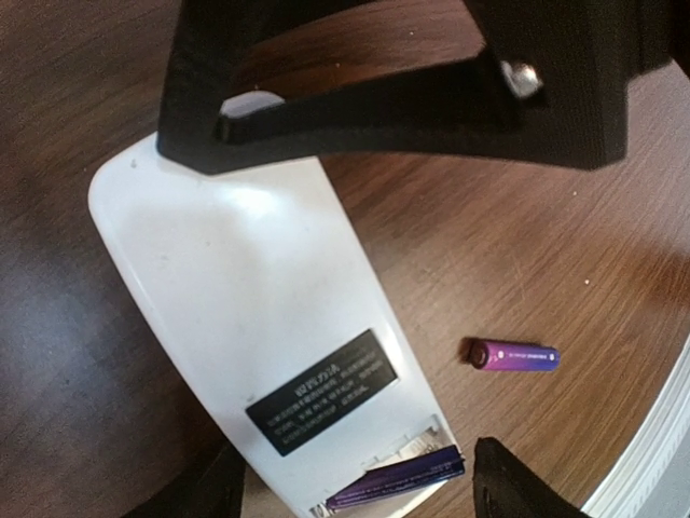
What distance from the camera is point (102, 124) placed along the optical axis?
0.077 metres

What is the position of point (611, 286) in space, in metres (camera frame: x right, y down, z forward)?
(0.137, 0.009, 0.160)

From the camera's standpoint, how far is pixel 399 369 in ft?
0.307

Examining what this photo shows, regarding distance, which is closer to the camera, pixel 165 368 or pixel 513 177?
pixel 165 368

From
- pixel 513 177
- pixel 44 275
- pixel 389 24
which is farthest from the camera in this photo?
pixel 513 177

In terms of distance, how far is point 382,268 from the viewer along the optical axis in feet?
0.360

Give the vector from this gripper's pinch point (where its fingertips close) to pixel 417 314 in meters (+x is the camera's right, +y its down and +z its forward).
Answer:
(0.019, -0.039, 0.022)

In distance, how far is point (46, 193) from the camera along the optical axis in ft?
0.239

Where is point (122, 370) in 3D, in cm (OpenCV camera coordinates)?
(-6.4, 2.8, 8.3)

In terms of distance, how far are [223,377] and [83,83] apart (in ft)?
0.295

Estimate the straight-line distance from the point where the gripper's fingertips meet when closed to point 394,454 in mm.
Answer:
11

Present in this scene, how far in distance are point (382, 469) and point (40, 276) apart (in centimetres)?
11.1

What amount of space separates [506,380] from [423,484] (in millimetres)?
60

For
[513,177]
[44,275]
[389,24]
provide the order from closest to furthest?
[44,275] → [389,24] → [513,177]

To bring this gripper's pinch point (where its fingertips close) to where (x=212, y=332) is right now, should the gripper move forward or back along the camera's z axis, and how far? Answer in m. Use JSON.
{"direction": "back", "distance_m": 0.018}

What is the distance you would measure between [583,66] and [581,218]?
0.142 metres

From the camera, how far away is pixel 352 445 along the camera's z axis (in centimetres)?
9.0

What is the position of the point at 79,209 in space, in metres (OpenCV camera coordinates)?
(-0.073, -0.016, 0.077)

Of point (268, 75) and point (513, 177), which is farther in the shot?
point (513, 177)

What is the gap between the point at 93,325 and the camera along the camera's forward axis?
3.15 inches

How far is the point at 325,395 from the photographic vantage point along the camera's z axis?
0.282ft

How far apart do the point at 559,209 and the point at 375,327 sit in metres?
0.105

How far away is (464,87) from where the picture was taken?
4.9cm

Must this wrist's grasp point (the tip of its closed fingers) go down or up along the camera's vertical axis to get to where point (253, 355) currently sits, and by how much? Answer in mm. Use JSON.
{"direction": "up", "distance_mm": 33}

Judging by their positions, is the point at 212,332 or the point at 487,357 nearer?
the point at 212,332

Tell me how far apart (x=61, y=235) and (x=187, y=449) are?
7.0 cm

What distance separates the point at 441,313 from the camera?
11.8cm
